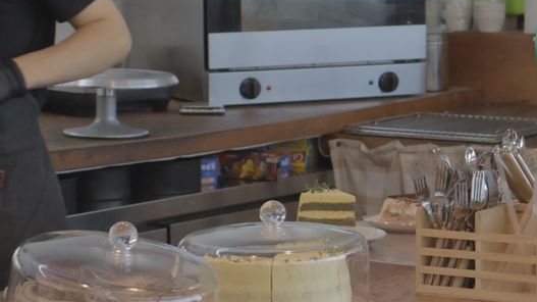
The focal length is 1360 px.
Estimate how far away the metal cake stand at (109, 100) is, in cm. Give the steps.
Edge pixels: (50, 90), (172, 89)
Actual size ≈ 28.8 cm
Apparent size = √((172 - 50)² + (90 - 89)²) = 122 px
Distance = focal length · actual size / apparent size = 1360 · 28.8 / 122 = 321.0 cm
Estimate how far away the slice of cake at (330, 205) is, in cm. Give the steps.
Edge pixels: (297, 202), (356, 209)
Actual size ≈ 9.0 cm
Apparent size = √((356 - 297)² + (209 - 202)²) = 59 px
Distance = focal length · actual size / apparent size = 1360 · 9.0 / 59 = 207.5 cm
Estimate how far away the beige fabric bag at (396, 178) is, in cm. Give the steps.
Edge pixels: (329, 145), (462, 152)
Actual size ≈ 33.6 cm
Apparent size = √((462 - 329)² + (152 - 145)²) = 133 px
Distance = focal length · actual size / apparent size = 1360 · 33.6 / 133 = 343.6 cm
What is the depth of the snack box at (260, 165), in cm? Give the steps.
Edge pixels: (220, 169), (291, 163)
Actual size ≈ 17.8 cm
Apparent size = √((291 - 220)² + (169 - 163)²) = 71 px
Distance = focal length · actual size / apparent size = 1360 · 17.8 / 71 = 341.0 cm
